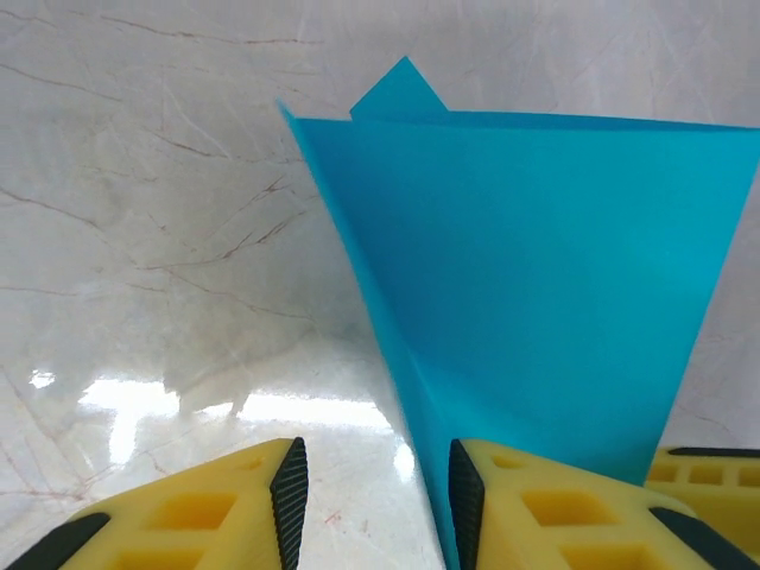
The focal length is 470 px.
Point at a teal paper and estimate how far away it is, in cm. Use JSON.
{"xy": [537, 255], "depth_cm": 12.0}
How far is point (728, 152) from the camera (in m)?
0.129
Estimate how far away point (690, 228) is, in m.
0.130
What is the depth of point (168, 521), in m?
0.066
